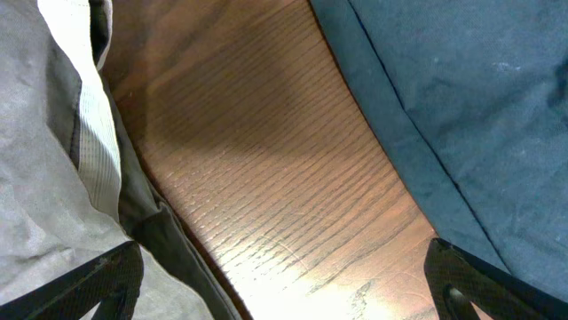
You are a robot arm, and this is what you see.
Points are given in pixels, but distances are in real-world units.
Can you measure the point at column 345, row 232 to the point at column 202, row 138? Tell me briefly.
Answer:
0.110 metres
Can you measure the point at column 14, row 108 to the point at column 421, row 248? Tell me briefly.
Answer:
0.260 metres
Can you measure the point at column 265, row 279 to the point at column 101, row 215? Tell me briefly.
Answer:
0.105 metres
